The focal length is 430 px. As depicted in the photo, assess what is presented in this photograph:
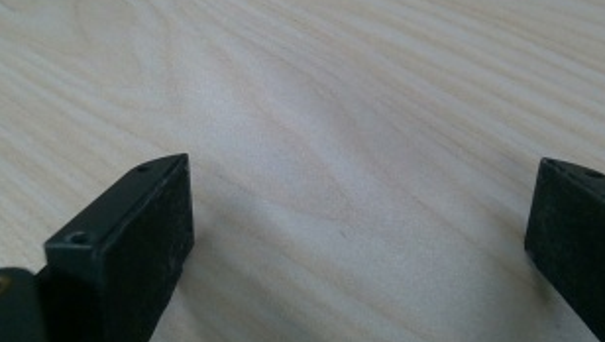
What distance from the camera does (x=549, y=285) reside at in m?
0.097

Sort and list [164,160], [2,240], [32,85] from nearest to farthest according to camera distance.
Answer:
[164,160], [2,240], [32,85]

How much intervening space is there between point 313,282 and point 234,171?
0.035 m

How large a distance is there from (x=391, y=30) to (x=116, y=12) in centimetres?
9.0

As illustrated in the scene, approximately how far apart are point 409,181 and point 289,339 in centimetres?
4.7

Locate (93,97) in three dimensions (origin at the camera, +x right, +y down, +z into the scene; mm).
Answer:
(-60, -21, 124)

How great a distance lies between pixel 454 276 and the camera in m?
0.099

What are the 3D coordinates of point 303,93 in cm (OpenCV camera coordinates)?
(0.0, -2.2, 12.2)

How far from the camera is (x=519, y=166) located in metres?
0.110

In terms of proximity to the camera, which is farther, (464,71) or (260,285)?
(464,71)

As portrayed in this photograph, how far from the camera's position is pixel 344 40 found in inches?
5.15

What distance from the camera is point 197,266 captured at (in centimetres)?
10.2

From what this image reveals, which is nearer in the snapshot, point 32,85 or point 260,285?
point 260,285

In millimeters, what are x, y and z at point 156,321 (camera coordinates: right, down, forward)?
(-24, 25, 72)

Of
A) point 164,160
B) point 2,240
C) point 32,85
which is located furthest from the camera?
point 32,85

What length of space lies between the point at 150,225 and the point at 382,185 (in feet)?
0.198

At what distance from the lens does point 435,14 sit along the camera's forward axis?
0.135m

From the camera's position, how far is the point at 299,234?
10.4 cm

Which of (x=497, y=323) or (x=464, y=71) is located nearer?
(x=497, y=323)

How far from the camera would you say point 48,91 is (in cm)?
12.5

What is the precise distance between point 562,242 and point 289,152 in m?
0.066

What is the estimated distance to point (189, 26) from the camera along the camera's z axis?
13.5 centimetres

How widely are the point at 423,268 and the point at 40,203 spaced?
0.314ft
